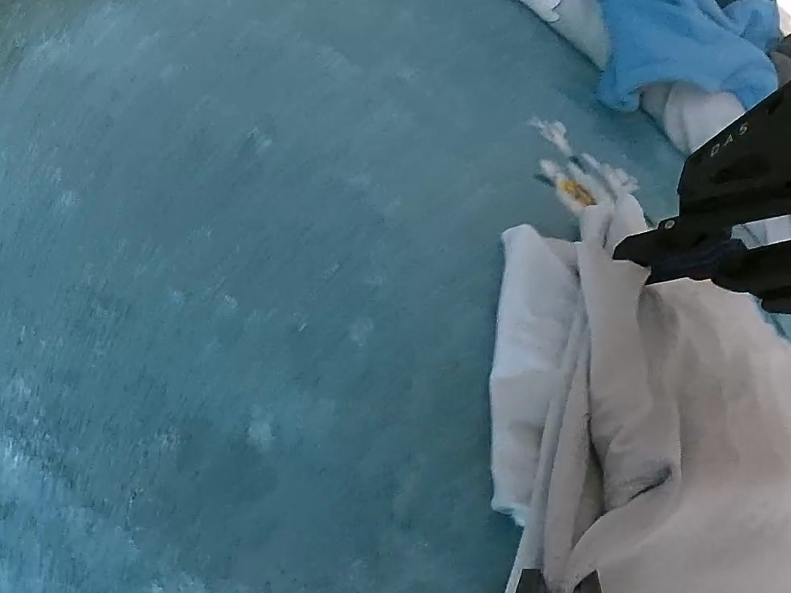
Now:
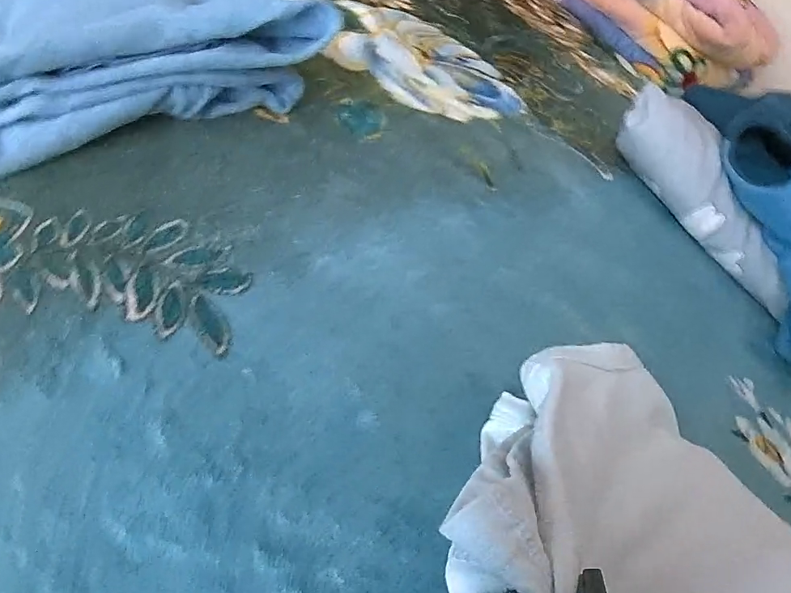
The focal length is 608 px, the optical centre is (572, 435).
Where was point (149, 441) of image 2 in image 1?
out of view
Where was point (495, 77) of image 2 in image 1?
out of view
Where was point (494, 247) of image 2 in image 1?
[250, 0]
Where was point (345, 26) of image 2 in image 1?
out of view
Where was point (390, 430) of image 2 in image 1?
[94, 209]
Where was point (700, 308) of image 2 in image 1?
[505, 52]
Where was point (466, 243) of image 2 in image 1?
[216, 1]
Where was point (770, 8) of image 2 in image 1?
out of view
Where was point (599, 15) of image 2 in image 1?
out of view
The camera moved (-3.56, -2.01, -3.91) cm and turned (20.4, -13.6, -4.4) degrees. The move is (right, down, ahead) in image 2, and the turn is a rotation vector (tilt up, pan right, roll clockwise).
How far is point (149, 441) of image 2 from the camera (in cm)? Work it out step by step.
Same point in image 1: out of view, so can't triangulate
Depth ~ 14.9 cm
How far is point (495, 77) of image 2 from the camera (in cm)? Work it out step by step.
Same point in image 1: out of view, so can't triangulate
Depth ~ 48.4 cm
